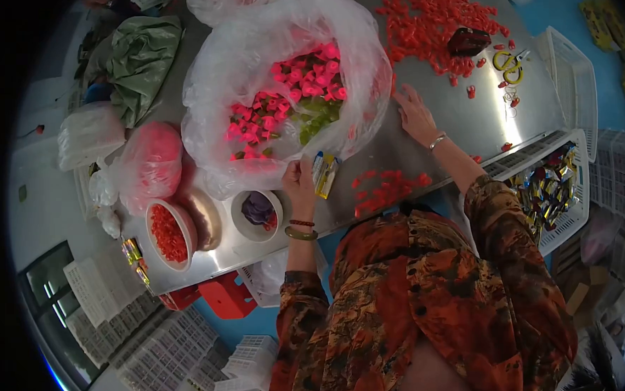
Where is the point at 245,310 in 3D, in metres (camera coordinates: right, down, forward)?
(-0.420, 0.671, 1.135)

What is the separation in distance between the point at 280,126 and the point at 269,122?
4.0 centimetres

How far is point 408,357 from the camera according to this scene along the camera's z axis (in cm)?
15.1

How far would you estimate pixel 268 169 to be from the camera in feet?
1.862

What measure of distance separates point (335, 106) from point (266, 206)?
35.1 cm

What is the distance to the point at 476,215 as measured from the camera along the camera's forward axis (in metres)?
0.307

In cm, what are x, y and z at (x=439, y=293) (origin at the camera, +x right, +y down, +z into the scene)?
(14.4, 11.4, 20.3)

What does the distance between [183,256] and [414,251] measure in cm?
83.6

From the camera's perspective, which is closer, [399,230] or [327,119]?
[399,230]

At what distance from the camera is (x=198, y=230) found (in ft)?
2.599

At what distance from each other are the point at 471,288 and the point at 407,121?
0.367 metres

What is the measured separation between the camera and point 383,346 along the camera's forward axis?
0.182 meters

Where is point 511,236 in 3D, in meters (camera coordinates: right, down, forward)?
(0.287, 0.059, 0.215)

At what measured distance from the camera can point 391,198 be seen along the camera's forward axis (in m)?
0.551

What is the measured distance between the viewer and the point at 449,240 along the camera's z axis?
35.1cm

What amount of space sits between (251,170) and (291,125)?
0.163 meters

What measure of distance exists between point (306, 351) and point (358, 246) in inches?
10.20

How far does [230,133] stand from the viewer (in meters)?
0.621

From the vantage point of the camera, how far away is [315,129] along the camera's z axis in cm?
55.5

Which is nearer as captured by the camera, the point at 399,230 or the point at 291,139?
the point at 399,230
